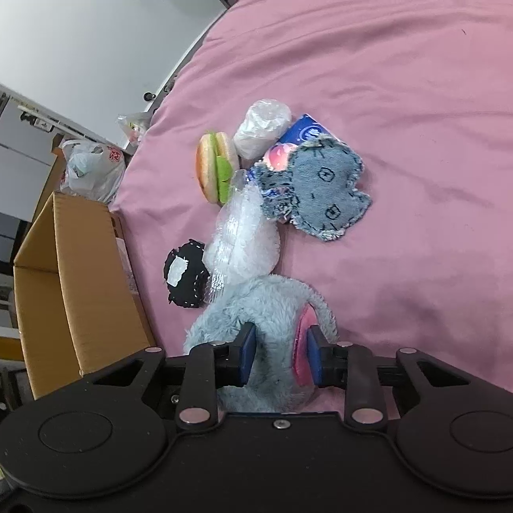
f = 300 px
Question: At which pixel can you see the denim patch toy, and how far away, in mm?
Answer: x=321, y=192, 171 millimeters

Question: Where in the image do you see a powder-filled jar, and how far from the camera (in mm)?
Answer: Not visible

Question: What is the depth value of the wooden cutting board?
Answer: Not in view

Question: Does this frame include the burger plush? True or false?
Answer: True

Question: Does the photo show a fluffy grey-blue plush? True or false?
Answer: True

